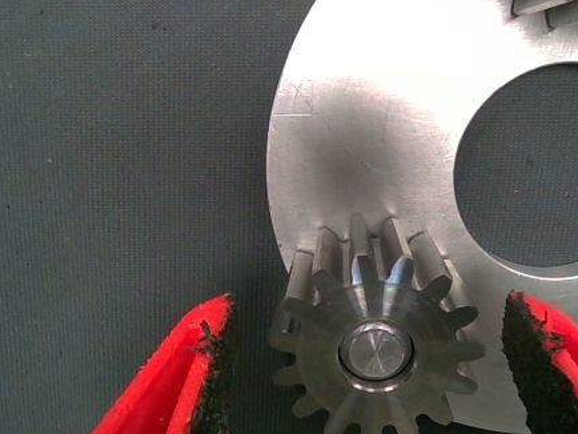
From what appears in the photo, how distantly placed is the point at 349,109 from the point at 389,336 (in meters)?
0.051

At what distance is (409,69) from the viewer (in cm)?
11.2

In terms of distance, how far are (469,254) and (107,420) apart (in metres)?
0.088

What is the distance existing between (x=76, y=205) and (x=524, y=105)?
11.2 cm

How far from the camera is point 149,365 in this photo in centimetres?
7.5

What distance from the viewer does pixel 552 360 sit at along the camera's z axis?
0.245ft

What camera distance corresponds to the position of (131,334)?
14.0 centimetres

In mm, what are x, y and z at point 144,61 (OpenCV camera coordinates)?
(-34, -37, 122)

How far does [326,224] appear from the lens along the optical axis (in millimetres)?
124

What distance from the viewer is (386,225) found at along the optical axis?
0.119m

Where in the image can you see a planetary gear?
(376, 349)

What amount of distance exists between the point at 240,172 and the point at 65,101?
0.046 metres

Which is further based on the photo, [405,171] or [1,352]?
[1,352]

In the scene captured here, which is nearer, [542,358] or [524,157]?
[542,358]

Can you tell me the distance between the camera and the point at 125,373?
0.143 meters

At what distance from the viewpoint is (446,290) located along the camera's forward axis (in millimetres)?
95

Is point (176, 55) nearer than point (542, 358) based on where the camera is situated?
No

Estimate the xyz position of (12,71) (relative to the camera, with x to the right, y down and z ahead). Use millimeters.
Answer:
(-67, -35, 126)
